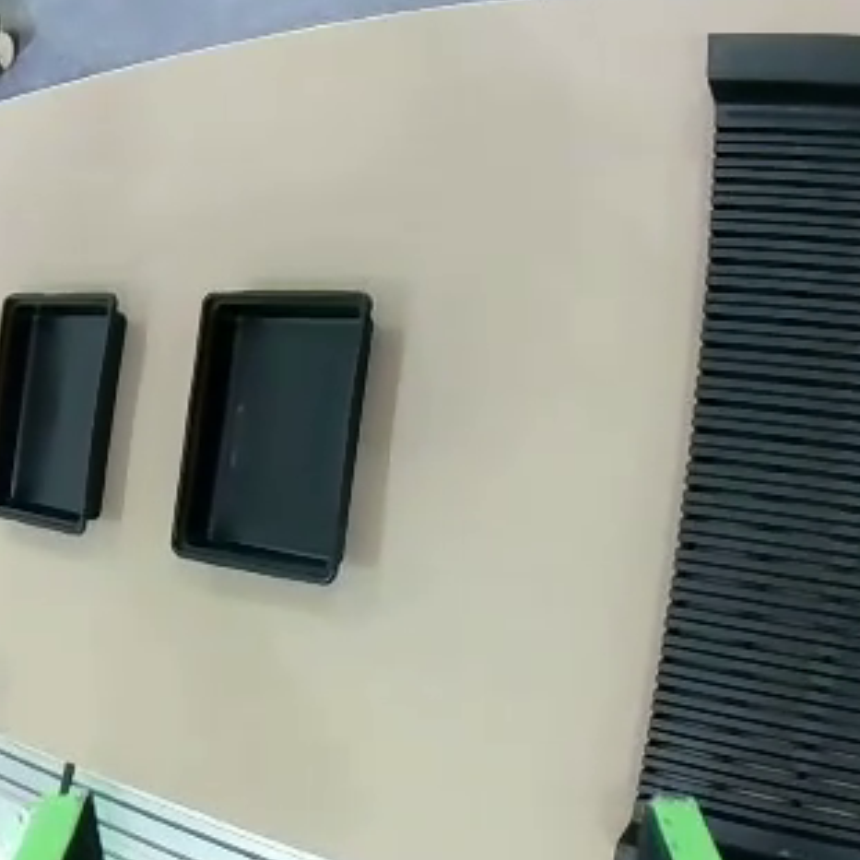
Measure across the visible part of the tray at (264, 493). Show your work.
Actual span ≈ 19.0 cm
Edge pixels: (254, 572), (290, 295)
Span in pixels = sqrt((290 - 254)^2 + (572 - 295)^2) = 279 px
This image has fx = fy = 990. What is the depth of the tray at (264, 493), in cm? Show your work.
Distance from the camera = focal length * actual span / span in pixels = 990 * 19.0 / 279 = 67.4 cm
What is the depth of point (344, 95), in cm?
65.7
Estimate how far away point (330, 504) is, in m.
0.67
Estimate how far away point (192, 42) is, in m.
1.85
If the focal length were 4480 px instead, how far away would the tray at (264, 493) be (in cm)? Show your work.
Distance from the camera = focal length * actual span / span in pixels = 4480 * 19.0 / 279 = 305.1 cm
